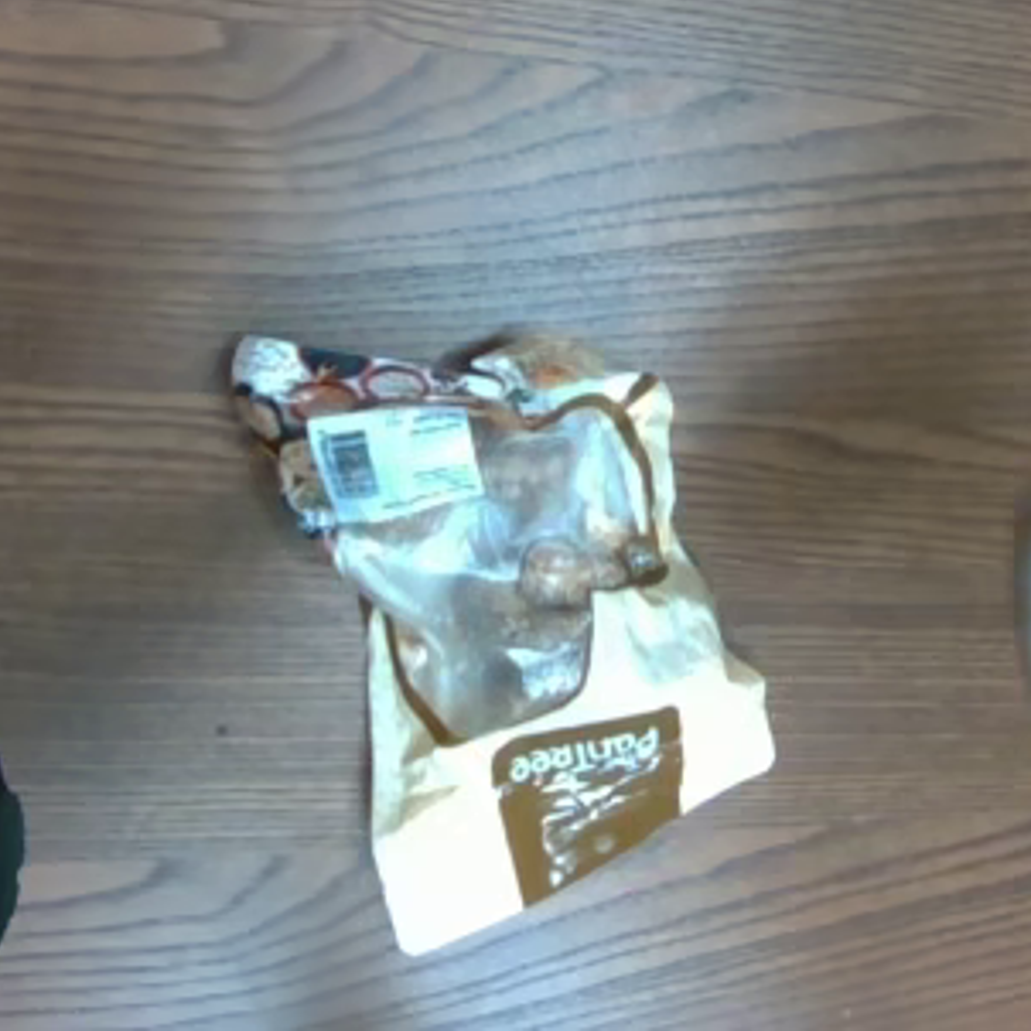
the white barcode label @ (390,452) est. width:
4.8 cm
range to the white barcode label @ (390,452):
34.6 cm
